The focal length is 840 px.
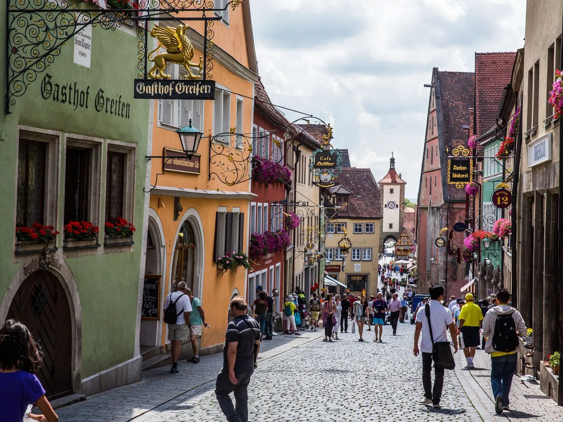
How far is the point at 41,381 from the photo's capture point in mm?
10322

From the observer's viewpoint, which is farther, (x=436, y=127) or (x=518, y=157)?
(x=436, y=127)

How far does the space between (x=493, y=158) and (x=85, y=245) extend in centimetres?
2297

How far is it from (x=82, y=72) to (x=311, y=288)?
3595cm

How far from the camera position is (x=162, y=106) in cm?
1622

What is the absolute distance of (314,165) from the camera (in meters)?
39.1

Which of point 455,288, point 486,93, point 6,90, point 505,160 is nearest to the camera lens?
point 6,90

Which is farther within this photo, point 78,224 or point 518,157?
point 518,157

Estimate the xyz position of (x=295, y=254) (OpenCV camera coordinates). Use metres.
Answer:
(0.63, 2.03, 39.15)

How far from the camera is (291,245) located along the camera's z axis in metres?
37.4

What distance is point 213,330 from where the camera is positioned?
68.9ft

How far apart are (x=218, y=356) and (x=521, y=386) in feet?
25.6

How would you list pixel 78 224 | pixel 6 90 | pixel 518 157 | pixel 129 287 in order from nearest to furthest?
pixel 6 90 → pixel 78 224 → pixel 129 287 → pixel 518 157

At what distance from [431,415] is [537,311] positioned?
5.16m

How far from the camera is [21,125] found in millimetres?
9541

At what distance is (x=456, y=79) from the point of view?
60459 mm

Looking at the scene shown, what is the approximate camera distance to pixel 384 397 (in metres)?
11.8

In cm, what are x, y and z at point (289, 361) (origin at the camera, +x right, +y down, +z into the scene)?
(16, 321, 1798)

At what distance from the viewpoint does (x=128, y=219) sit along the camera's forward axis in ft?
43.6

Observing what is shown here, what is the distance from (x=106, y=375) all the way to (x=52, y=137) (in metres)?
3.89

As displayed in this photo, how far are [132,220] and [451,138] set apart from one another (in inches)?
1884

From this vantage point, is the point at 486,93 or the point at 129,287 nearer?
the point at 129,287

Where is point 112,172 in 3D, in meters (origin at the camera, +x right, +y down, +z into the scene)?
(-2.60, -0.59, 12.98)
